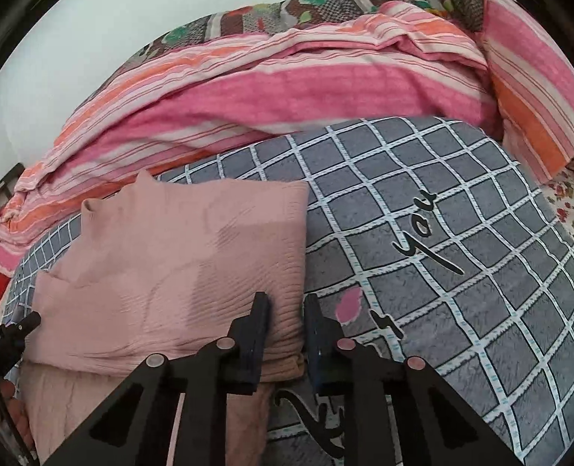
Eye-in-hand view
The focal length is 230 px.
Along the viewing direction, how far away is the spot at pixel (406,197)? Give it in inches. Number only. 6.8
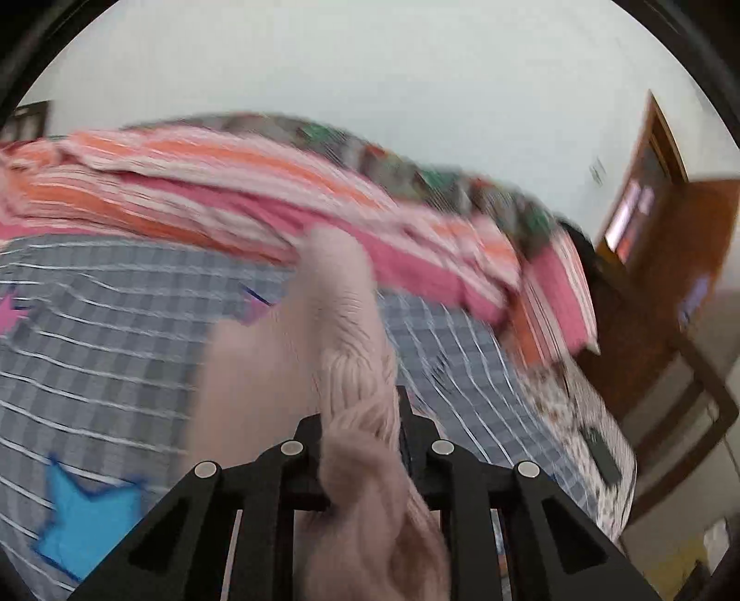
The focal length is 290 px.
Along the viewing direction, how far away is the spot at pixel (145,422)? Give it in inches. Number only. 7.5
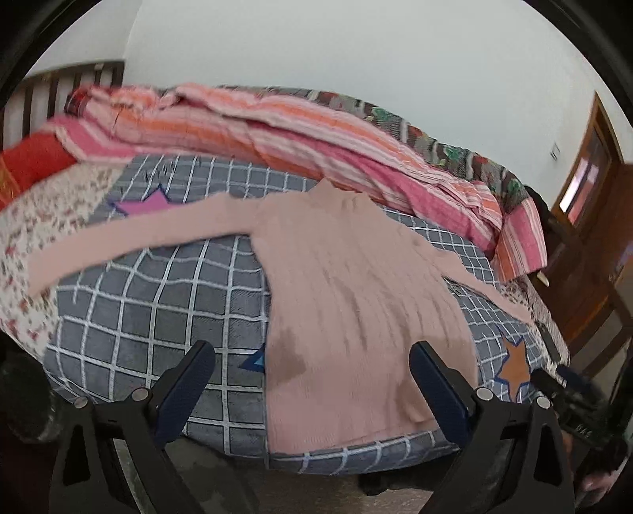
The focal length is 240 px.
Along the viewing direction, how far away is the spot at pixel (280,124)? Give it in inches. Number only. 20.2
